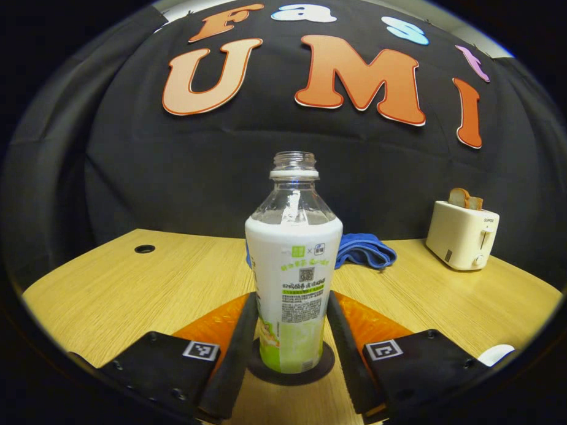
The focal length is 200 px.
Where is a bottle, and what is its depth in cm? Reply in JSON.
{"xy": [292, 226], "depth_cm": 9.1}
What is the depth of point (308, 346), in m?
0.112
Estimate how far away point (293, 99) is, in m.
0.388
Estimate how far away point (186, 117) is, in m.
0.402
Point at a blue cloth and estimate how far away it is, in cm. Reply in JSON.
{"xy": [362, 249], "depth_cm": 37.7}
